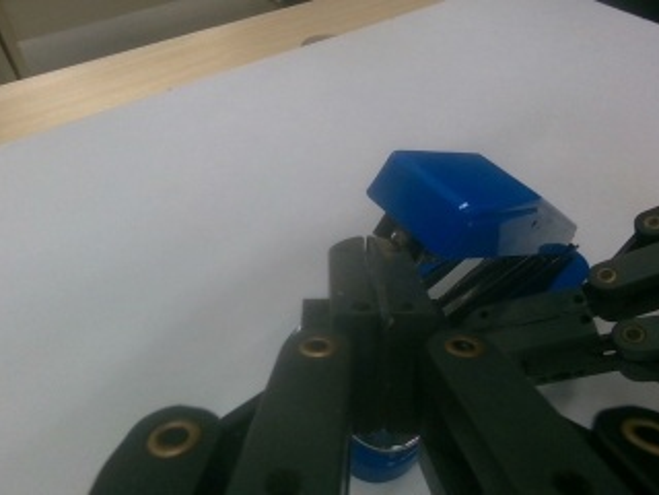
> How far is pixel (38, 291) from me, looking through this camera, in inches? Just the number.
6.7
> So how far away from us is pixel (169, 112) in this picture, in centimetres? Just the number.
25.3
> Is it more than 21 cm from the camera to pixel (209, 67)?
Yes.
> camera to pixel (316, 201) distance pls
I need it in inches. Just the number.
8.5
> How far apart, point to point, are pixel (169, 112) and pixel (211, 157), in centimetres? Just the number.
4.8
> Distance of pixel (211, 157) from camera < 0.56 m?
Yes.
